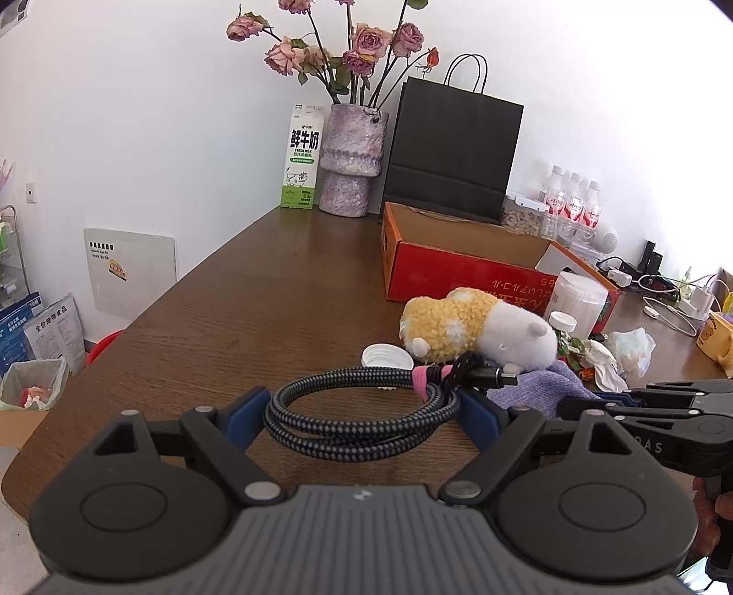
closest between the black paper bag at 454,151 and the spot at pixel 306,246	spot at pixel 306,246
direct distance the milk carton at 303,158–the spot at pixel 156,113 (centimetres)	51
the spot at pixel 95,212 depth (from camera) (centimetres)	86
the spot at pixel 458,274 or the spot at pixel 550,91 farther away	spot at pixel 550,91
depth to the milk carton at 303,158 (centimetres)	68
estimated 3D distance, the black paper bag at 454,151 to the spot at pixel 306,246 (centimetres)	38
the spot at pixel 168,54 compared to the spot at pixel 641,281, nearer	spot at pixel 168,54
point-to-point distance the spot at pixel 95,212–the spot at pixel 168,54 (centimetres)	57
